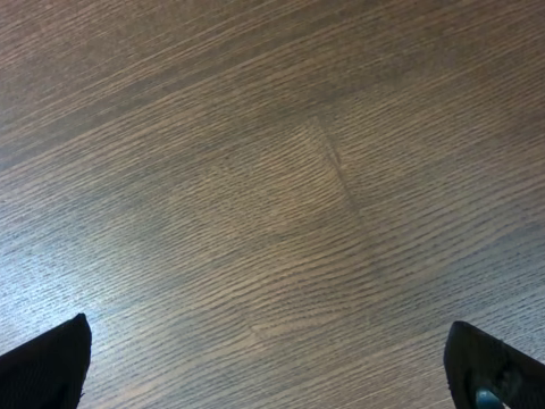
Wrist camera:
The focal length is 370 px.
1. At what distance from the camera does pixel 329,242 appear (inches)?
7.7 in
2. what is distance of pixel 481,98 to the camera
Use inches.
7.8 in
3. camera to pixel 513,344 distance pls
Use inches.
7.4 in
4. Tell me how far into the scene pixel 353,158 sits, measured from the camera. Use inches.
7.8 in
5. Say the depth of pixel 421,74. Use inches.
7.9 in
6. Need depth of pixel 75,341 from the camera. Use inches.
3.4 in
